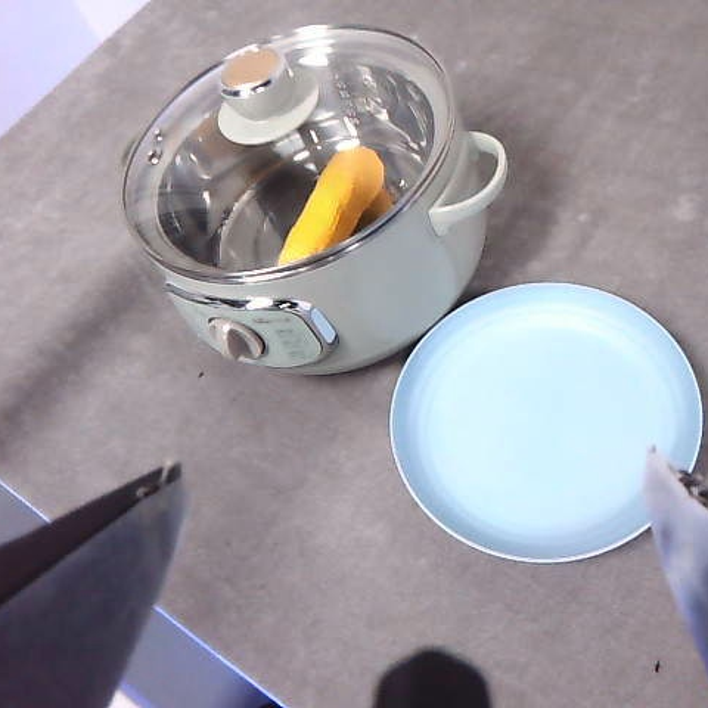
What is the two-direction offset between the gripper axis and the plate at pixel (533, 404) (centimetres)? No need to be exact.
8 centimeters to the right; 13 centimeters down
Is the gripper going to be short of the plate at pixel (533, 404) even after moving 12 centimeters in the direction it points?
yep
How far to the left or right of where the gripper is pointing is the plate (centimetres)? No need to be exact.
8 centimeters to the right
